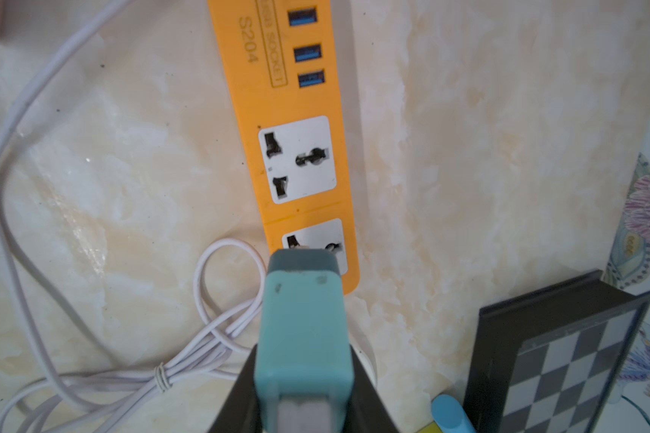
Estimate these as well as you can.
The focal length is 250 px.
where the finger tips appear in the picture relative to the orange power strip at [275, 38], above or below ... below
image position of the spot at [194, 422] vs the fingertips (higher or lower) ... lower
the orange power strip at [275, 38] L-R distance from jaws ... 1.2 cm left
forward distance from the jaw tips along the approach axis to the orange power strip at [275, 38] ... 6.2 cm
